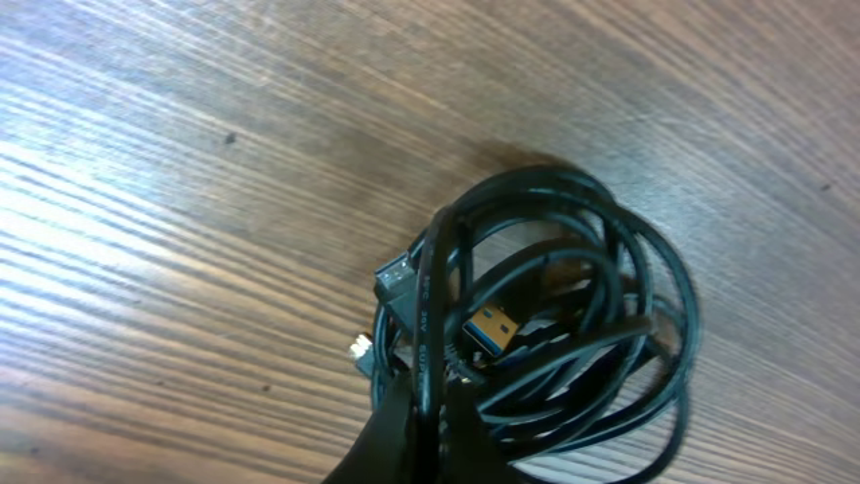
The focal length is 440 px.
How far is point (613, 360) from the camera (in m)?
0.18
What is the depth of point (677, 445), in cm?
23.6
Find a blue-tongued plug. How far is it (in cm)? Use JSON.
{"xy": [491, 327], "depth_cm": 16.1}
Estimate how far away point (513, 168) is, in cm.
16.1
